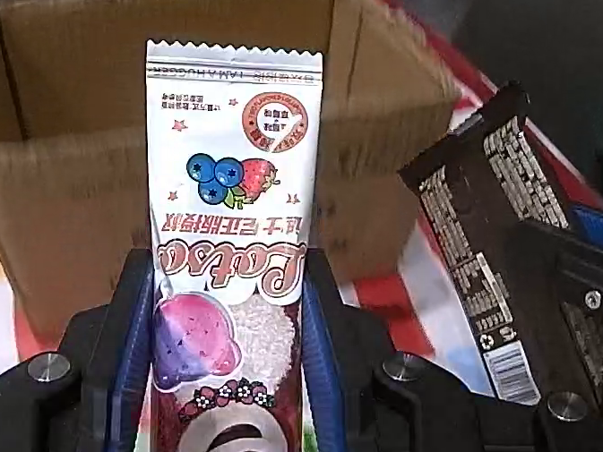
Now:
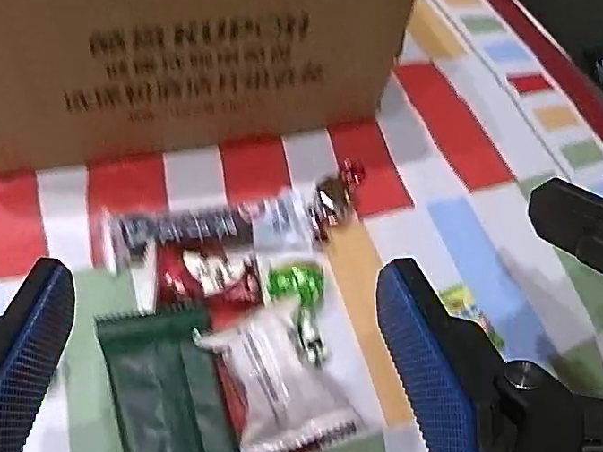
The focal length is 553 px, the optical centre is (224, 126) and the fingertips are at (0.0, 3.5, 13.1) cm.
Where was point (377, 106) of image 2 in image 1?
[400, 258]
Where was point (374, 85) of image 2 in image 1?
[397, 242]
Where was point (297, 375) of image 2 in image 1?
out of view
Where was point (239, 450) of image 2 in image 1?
out of view
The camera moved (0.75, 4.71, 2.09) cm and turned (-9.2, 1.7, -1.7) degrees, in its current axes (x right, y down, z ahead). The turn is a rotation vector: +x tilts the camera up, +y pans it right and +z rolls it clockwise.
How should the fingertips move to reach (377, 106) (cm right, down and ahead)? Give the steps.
Same point in image 1: (400, 258)
Lens distortion: too large to triangulate
Depth ≈ 32.7 cm
Right of the camera ≈ 9.3 cm
Down from the camera ≈ -1.2 cm
Offset = (right, down, depth) - fingertips = (9.3, -1.2, 32.7) - (0.0, 3.5, 13.1) = (9.3, -4.7, 19.6) cm
Between the fingers? no
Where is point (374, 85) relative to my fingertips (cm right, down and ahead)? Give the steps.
Same point in image 1: (397, 242)
Lens distortion: too large to triangulate
Depth ≈ 30.9 cm
Right of the camera ≈ 8.6 cm
Down from the camera ≈ -2.3 cm
Offset = (right, down, depth) - fingertips = (8.6, -2.3, 30.9) - (0.0, 3.5, 13.1) = (8.6, -5.8, 17.8) cm
Between the fingers? no
